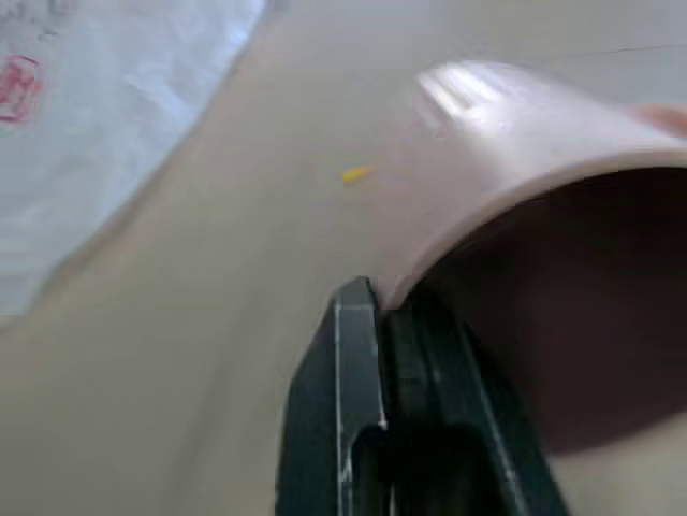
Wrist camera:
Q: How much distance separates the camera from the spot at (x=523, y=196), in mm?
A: 62
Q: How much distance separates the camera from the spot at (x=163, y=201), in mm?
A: 265
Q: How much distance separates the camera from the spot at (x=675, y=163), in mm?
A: 62
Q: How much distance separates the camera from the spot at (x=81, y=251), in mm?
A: 256
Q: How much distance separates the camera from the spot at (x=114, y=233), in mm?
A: 258
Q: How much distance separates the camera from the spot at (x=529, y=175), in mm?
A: 61
